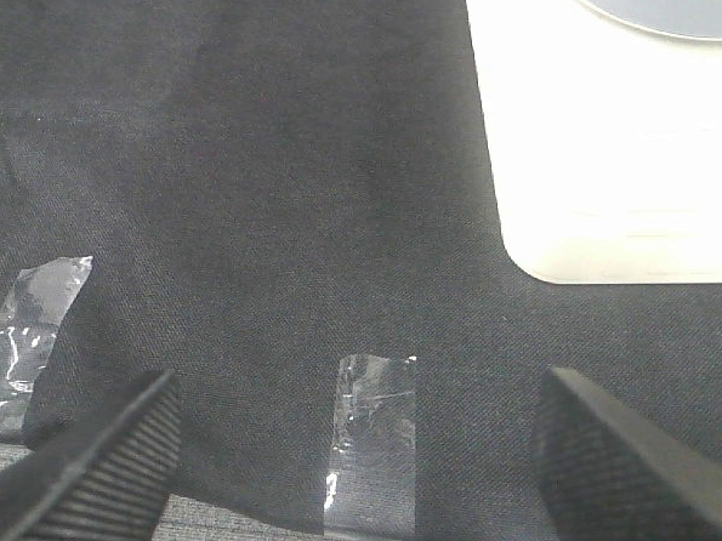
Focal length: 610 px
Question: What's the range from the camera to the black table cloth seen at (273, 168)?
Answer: 0.421 metres.

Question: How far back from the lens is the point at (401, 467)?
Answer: 0.314 metres.

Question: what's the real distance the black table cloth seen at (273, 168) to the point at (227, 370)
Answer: 0.150 metres.

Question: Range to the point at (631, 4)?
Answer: 0.403 metres.

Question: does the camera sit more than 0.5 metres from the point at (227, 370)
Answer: No.

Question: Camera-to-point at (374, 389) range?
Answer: 0.336 metres.

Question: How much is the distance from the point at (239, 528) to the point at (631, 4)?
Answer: 0.399 metres.

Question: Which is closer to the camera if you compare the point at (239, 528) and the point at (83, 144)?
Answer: The point at (239, 528).

